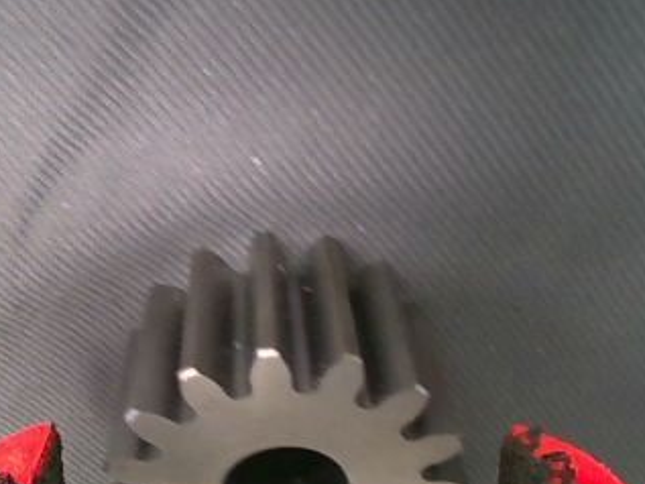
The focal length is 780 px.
depth at the spot at (308, 66) = 8.9 cm
depth at the smaller gear near (271, 356) = 8.0 cm
depth at the spot at (507, 285) = 10.8 cm
depth at the spot at (440, 289) = 10.8 cm
depth at the spot at (485, 179) = 9.9 cm
